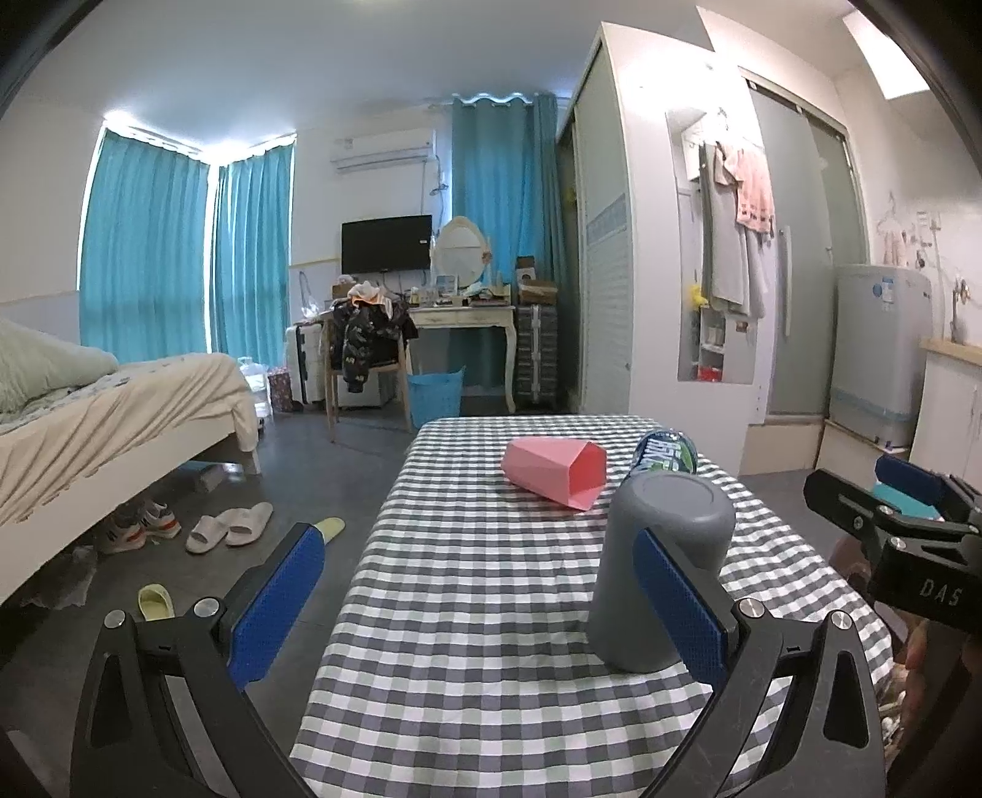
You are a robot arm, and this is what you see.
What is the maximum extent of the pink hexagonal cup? I'd say 4.3 inches.
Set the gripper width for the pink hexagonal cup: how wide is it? Close to 2.3 inches.
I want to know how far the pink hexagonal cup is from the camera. That's 13.0 inches.
